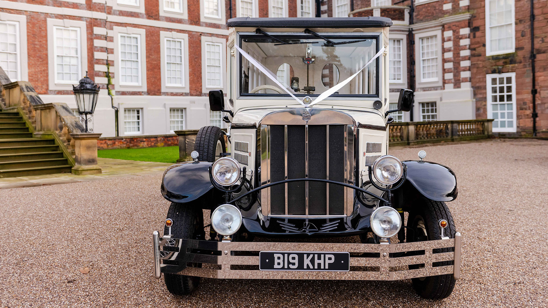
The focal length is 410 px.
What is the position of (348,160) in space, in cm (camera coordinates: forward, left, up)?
(303, -55, -5)

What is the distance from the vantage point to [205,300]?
10.1 ft

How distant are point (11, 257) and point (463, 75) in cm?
2198

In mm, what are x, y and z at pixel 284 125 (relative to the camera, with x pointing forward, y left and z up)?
(3051, -79, 207)

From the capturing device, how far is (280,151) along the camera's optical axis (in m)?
3.07

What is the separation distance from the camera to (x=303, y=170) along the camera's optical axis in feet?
10.0

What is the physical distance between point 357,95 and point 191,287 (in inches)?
89.0

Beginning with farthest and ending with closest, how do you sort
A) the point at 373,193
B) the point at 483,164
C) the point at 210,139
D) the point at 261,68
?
the point at 483,164 > the point at 210,139 > the point at 261,68 > the point at 373,193

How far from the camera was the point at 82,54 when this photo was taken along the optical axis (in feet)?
60.3

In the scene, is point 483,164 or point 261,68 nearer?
point 261,68

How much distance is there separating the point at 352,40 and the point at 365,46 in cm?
13

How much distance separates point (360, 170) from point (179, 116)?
1907 cm

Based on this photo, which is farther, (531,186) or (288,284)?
(531,186)

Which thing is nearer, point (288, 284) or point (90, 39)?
point (288, 284)

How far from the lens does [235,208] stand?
2.77 metres

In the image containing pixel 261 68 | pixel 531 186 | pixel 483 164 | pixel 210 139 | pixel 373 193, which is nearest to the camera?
pixel 373 193

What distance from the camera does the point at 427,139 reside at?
1789 cm

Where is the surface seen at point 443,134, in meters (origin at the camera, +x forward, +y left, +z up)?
(18.81, -7.67, 0.90)

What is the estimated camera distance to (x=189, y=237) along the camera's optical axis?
3021 mm

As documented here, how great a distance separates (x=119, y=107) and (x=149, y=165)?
8.61m

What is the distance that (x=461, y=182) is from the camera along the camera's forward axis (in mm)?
8234

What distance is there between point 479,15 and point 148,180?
62.8 feet
